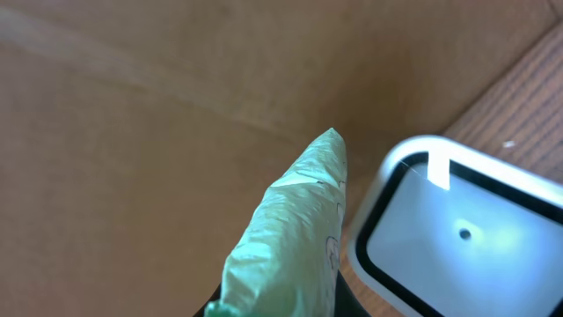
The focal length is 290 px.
Input: closer one? the spot at pixel column 521, row 188 / the spot at pixel column 411, row 171
Output: spot at pixel column 521, row 188
Input: Say the depth of the spot at pixel column 422, row 257. In millimeters, please. Just the number.
Output: 142
Input: Depth to the spot at pixel column 54, row 98, please. In millimeters, please. Just the number.
Output: 125
Input: what is distance of the spot at pixel column 288, row 78 to the camera
In millimeters, please. Just the number.
Output: 155
Input: Is the spot at pixel column 366, row 136 less than 400 millimeters out from the lens? (yes/no)
Output: Yes.
Input: What distance is there between the spot at pixel column 54, row 98 and the spot at pixel column 115, row 231? In millimeters, please. Just the number.
Output: 108
Input: In this picture, how far from the camera is the spot at pixel column 115, row 231? In millimeters, please. Just the number.
Output: 199
